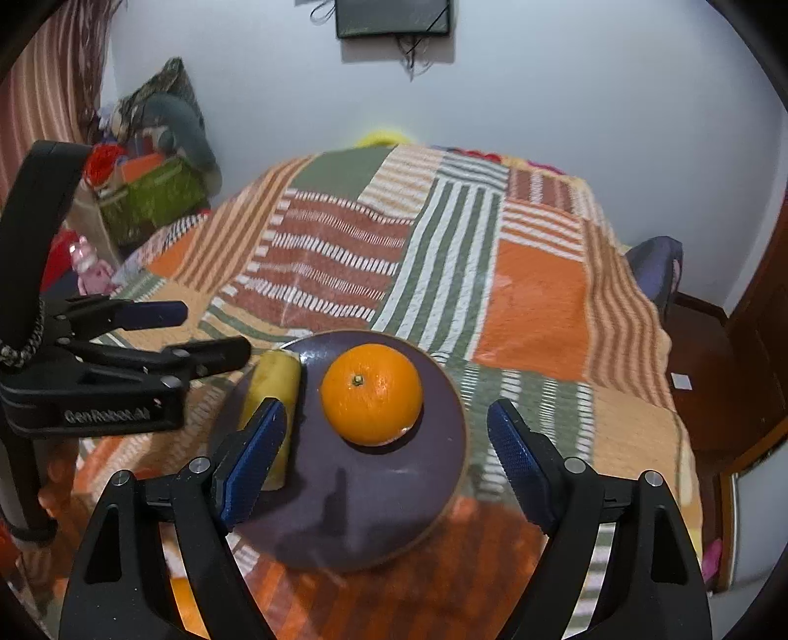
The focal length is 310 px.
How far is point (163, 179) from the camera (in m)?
0.994
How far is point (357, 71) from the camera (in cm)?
82.2
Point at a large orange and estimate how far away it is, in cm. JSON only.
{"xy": [370, 390], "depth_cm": 18.1}
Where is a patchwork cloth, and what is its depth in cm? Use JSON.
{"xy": [496, 267], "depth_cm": 31.7}
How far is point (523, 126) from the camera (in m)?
0.843
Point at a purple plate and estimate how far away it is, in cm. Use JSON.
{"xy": [351, 507], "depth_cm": 17.1}
